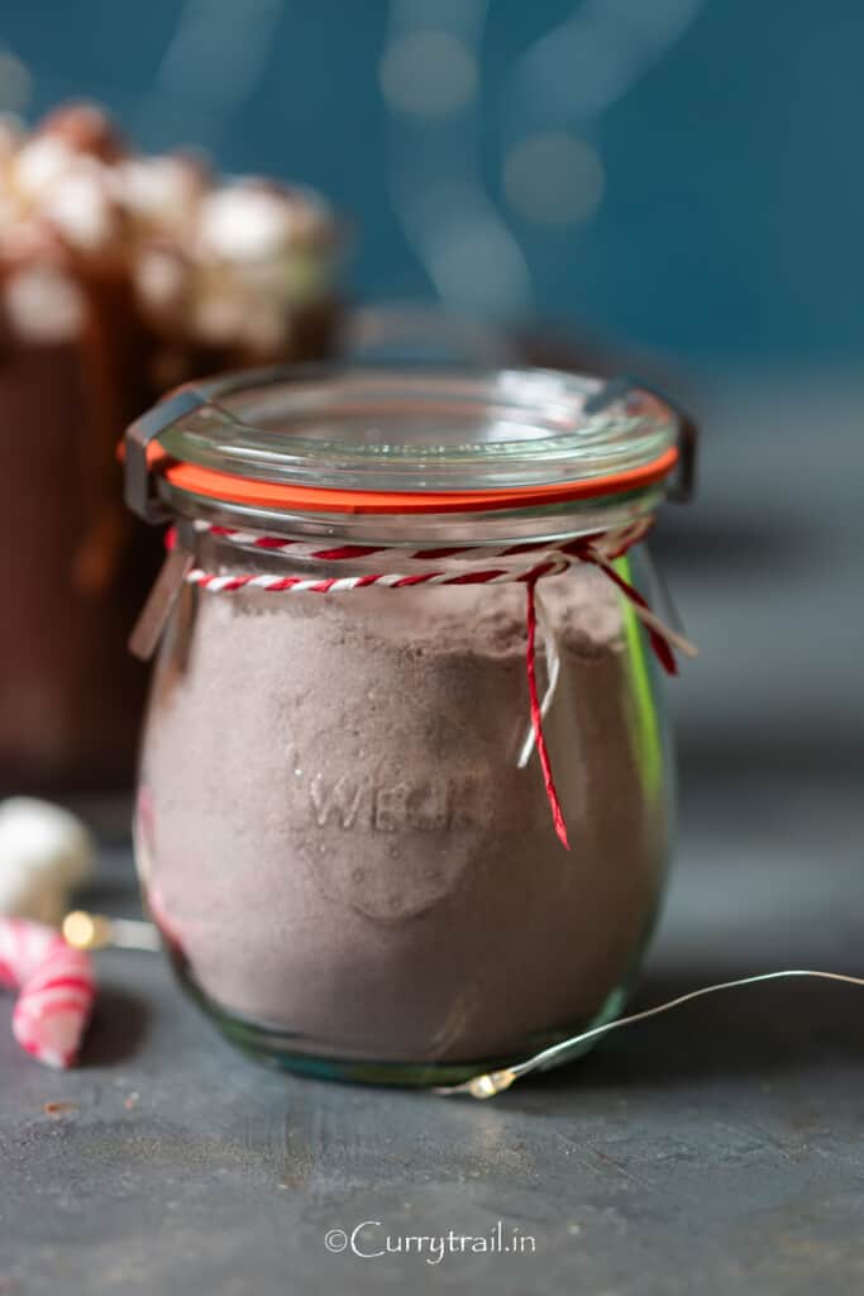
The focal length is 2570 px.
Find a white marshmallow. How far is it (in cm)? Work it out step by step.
Position in the image: (246, 223)
Edges: (200, 223), (294, 223)
Apparent size = 294 - 200 = 94 px
Physical size ~ 1.6 cm
Distance = focal length * physical size / apparent size = 2570 * 1.6 / 94 = 43.7 cm
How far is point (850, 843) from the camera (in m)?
0.438
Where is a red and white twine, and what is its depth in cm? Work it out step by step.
Position in the image: (433, 577)
Edges: (168, 538), (690, 643)
Apparent size = sqrt((690 - 168)**2 + (643 - 538)**2) = 532 px
Physical size ~ 6.8 cm
Distance = focal length * physical size / apparent size = 2570 * 6.8 / 532 = 32.8 cm
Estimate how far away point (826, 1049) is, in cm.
36.3
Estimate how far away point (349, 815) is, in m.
0.328
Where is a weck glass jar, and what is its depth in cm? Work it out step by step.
Position in the image: (406, 709)
Edges: (400, 1082), (411, 372)
Apparent size = sqrt((411 - 400)**2 + (1082 - 372)**2) = 710 px
Physical size ~ 9.2 cm
Distance = focal length * physical size / apparent size = 2570 * 9.2 / 710 = 33.3 cm
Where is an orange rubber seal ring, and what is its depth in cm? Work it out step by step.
Position in the image: (396, 500)
Edges: (152, 470), (668, 473)
Apparent size = sqrt((668 - 152)**2 + (473 - 470)**2) = 516 px
Physical size ~ 6.5 cm
Distance = focal length * physical size / apparent size = 2570 * 6.5 / 516 = 32.4 cm
